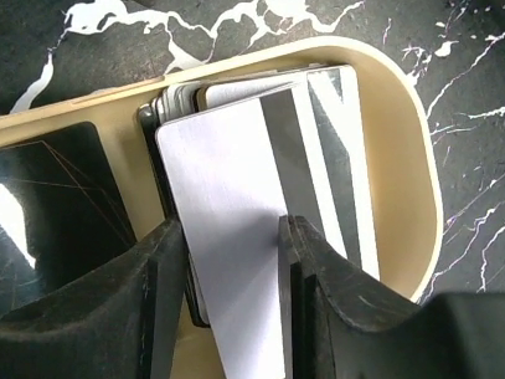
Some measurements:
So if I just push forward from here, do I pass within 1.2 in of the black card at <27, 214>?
No

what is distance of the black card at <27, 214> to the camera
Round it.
6 in

